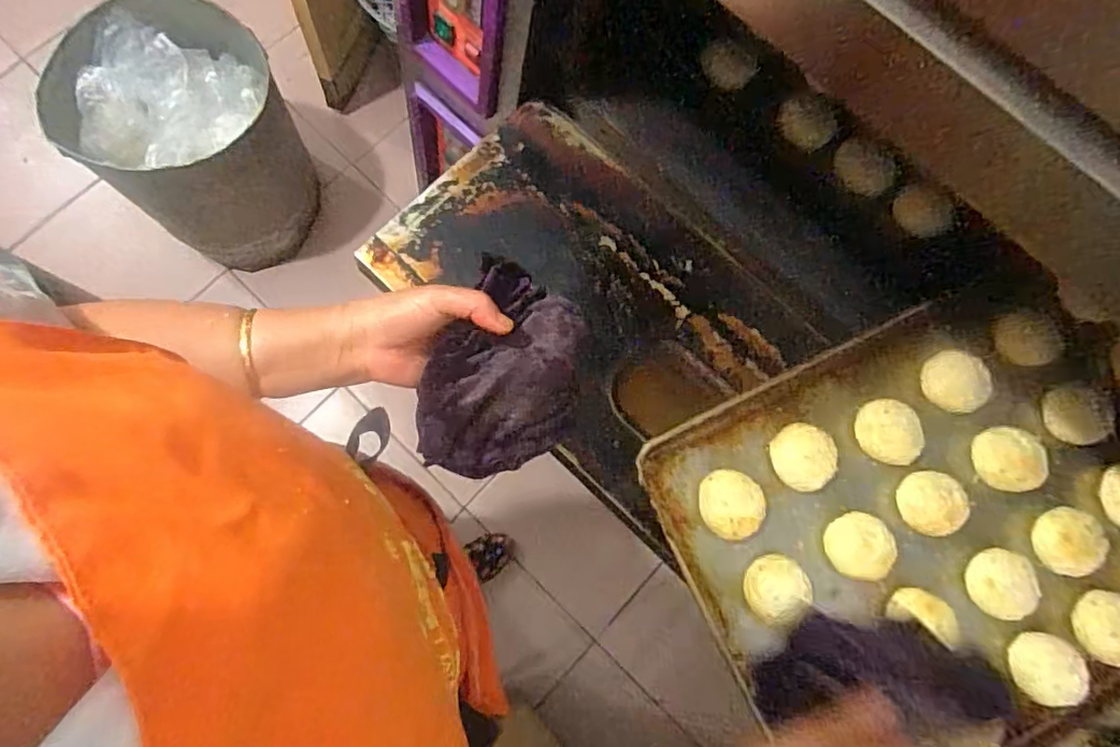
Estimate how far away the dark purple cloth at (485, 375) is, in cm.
44.8
